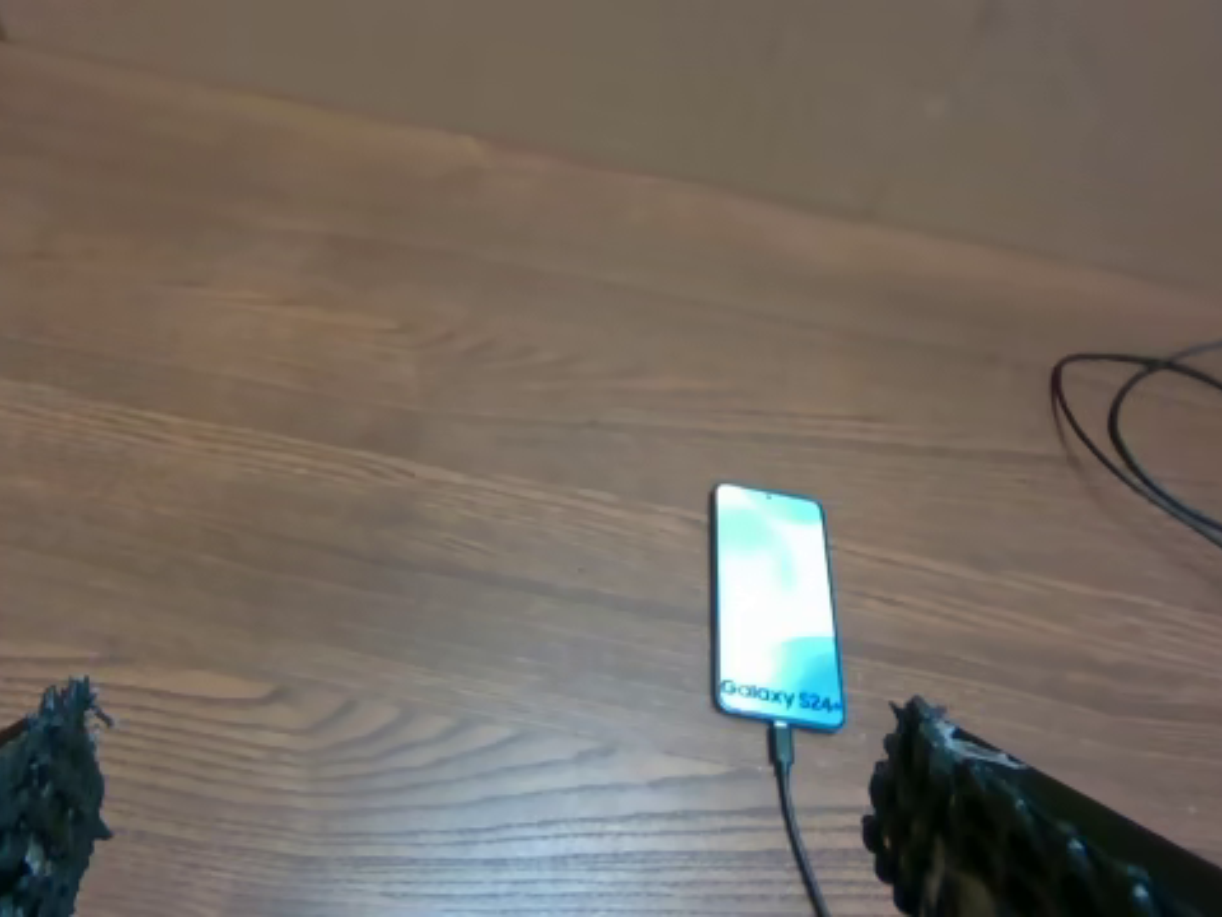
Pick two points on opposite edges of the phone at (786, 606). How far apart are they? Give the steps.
True size ≈ 7.7 cm
Edge pixels: (712, 608), (832, 606)
Apparent size = √((832 − 712)² + (608 − 606)²) = 120 px
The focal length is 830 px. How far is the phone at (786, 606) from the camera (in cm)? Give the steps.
Distance = focal length × true size / apparent size = 830 × 7.7 / 120 = 53.3 cm
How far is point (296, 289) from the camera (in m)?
0.614
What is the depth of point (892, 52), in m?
0.659
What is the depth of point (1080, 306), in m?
0.742
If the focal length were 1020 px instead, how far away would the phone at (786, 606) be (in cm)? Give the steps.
Distance = focal length × true size / apparent size = 1020 × 7.7 / 120 = 65.5 cm
